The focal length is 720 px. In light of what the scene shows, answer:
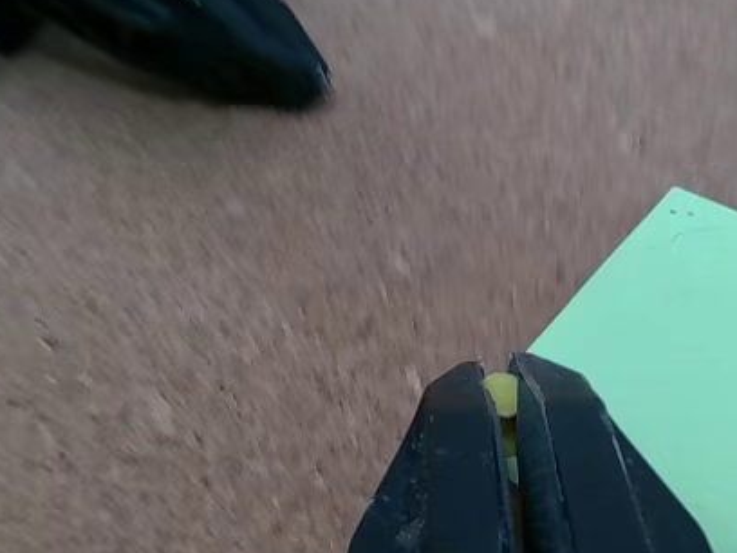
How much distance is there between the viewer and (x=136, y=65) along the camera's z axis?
169 millimetres

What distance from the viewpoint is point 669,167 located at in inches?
5.99

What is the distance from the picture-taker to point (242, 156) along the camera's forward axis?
15.8 centimetres

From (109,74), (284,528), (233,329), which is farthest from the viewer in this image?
(109,74)

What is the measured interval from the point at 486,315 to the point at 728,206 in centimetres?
6.0

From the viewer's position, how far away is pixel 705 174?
0.494 feet

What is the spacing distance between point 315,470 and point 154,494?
0.080 ft

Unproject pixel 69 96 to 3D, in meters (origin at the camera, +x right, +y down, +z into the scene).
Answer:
(-0.069, -0.042, 0.173)

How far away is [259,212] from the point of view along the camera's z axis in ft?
0.482

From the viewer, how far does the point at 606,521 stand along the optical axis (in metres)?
0.063

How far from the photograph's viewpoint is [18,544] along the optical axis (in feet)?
0.345

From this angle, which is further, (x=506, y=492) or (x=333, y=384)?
(x=333, y=384)

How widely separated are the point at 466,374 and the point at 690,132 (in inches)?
3.98

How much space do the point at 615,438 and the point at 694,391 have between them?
1.72 inches

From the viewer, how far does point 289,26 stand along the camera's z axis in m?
0.163

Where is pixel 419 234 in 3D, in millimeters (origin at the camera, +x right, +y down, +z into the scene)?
(10, -8, 142)

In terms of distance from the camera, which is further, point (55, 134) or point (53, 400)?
point (55, 134)
